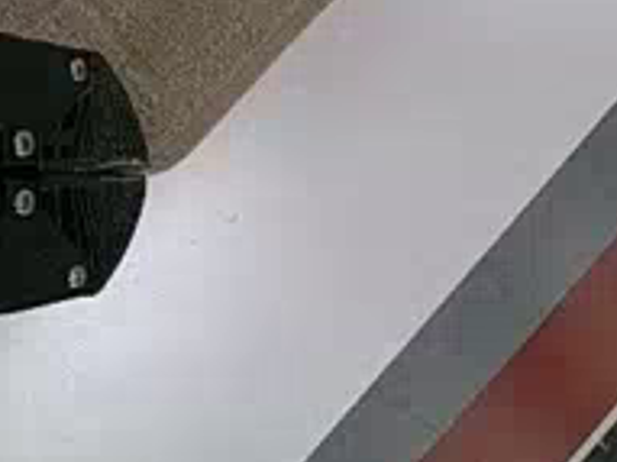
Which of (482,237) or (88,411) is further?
(482,237)

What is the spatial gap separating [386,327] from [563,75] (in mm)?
176

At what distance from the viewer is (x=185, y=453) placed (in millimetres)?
373

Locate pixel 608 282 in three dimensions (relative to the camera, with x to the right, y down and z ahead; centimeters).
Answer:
(95.2, 16.5, 215.3)

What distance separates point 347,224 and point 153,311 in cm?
10.1

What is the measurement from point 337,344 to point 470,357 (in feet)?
5.36

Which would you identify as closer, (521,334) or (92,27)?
(92,27)

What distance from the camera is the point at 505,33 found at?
1.143 ft

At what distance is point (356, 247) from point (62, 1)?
182 millimetres

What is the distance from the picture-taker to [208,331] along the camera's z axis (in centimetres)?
34.4

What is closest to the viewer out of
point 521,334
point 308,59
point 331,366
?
point 308,59

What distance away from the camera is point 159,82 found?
0.918ft

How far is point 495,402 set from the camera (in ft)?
7.01

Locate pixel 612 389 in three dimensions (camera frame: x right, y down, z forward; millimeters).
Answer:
(1121, 584, 2534)

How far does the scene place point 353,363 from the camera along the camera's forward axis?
1.329 feet

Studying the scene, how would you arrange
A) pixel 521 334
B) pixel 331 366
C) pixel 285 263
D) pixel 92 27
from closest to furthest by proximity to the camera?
pixel 92 27 → pixel 285 263 → pixel 331 366 → pixel 521 334

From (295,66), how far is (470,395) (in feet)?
6.18

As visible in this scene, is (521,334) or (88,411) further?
(521,334)

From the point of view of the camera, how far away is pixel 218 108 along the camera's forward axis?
0.954 ft

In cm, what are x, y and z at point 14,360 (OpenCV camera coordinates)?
(-11.8, 5.1, 30.3)

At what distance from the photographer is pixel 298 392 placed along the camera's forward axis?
1.291 feet

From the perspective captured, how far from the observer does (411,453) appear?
2018 mm

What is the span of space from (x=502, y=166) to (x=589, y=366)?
2.20 m
